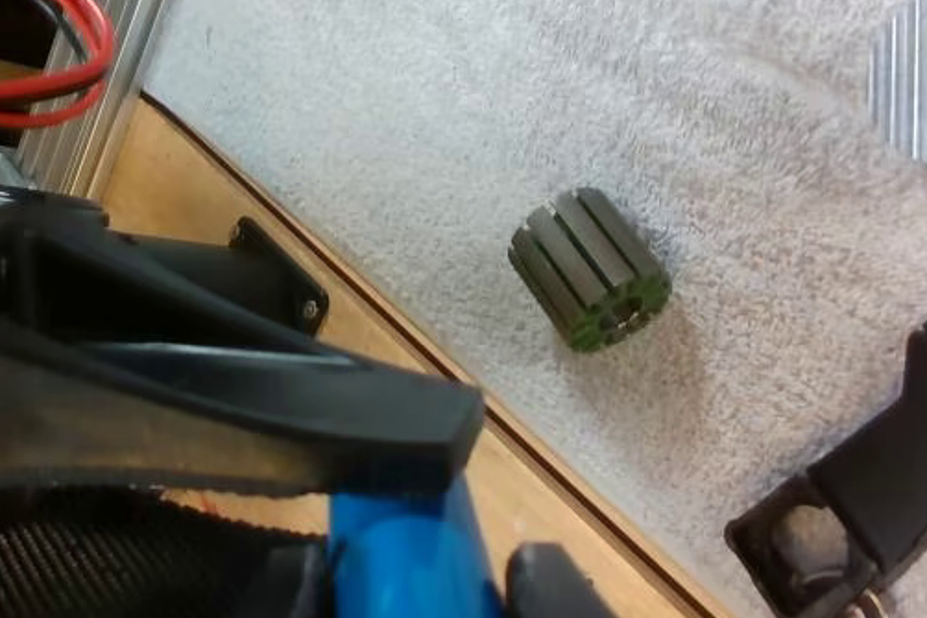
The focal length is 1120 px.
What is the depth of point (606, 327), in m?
0.376
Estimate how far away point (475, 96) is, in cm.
45.1
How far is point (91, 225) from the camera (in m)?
0.166
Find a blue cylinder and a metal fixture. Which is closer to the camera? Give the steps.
Blue cylinder: at (420, 617), depth ≈ 10.1 cm
Metal fixture: at (593, 275), depth ≈ 36.0 cm
Depths: 10.1 < 36.0
Answer: blue cylinder
